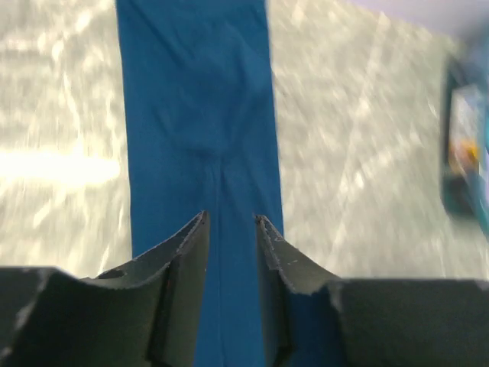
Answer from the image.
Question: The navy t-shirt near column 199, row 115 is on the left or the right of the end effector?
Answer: Left, that's it.

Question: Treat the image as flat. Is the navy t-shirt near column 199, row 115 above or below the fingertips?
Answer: The navy t-shirt near column 199, row 115 appears above the fingertips in the image.

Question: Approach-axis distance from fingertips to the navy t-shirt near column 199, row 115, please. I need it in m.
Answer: Looks like 0.207 metres.

